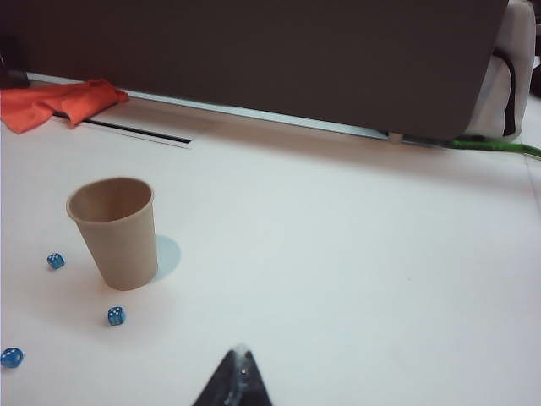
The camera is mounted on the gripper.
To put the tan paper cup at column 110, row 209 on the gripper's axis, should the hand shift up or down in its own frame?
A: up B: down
B
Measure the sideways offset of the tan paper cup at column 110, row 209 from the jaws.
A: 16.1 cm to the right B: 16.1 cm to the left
B
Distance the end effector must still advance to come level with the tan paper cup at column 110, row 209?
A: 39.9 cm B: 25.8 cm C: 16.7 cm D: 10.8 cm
B
